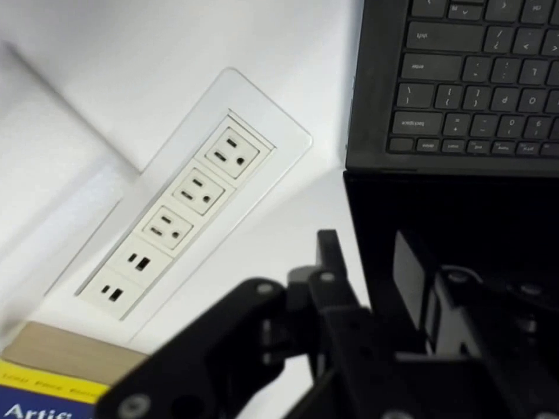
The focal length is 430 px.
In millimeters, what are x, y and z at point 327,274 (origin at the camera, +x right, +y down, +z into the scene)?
(14, 20, 129)

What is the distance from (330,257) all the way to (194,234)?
20.0 centimetres

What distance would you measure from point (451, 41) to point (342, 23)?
0.221 feet

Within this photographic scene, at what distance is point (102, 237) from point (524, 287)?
28.3 cm

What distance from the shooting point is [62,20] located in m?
0.258

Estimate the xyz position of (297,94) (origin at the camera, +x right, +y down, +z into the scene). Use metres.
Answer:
(0.012, -0.076, 0.285)

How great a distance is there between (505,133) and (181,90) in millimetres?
218

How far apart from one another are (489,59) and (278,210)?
17.1 cm

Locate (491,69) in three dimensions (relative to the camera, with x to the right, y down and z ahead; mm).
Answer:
(136, -89, 274)

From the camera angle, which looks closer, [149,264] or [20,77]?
[20,77]

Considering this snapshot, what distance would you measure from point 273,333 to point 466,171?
241 millimetres

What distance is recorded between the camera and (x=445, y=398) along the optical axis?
3.30 inches

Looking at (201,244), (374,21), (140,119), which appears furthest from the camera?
(201,244)

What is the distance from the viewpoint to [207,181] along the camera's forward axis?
12.09 inches

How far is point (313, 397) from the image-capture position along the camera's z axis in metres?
0.085

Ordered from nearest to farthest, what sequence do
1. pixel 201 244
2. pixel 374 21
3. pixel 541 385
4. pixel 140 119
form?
pixel 541 385 → pixel 374 21 → pixel 140 119 → pixel 201 244

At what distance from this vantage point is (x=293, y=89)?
28.3 cm

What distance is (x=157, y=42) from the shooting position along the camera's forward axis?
0.266m

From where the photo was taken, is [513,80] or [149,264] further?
[149,264]

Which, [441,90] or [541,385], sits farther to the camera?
[441,90]

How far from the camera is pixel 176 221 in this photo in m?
0.320

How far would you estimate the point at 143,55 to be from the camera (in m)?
0.269

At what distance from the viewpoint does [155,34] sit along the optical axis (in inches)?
10.39
